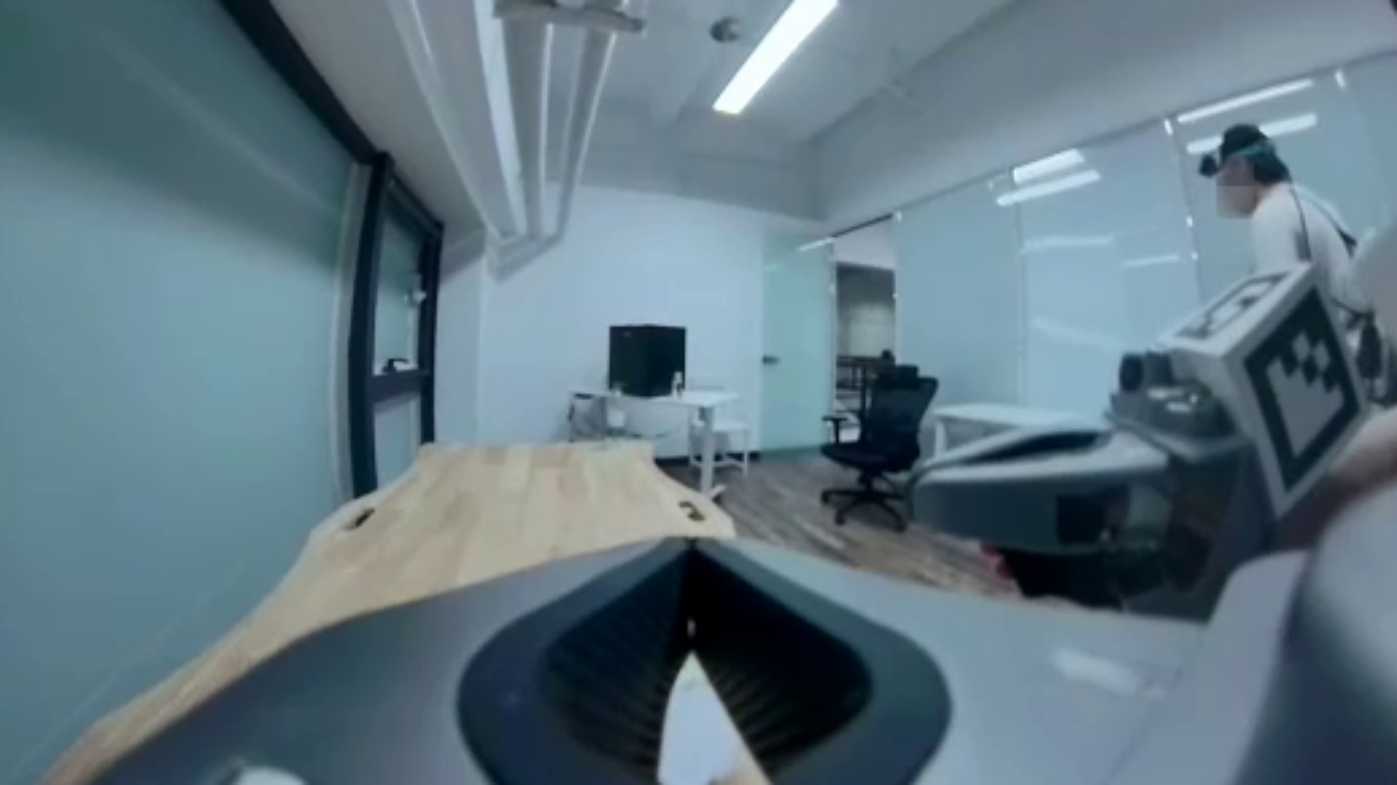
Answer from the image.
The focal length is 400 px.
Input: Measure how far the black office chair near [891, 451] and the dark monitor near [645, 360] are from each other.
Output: Roughly 177.7 cm.
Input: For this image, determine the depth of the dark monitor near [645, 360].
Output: Roughly 268.0 cm.
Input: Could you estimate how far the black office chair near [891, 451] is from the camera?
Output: Roughly 252.4 cm.
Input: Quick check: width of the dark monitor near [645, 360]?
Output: Roughly 53.6 cm.
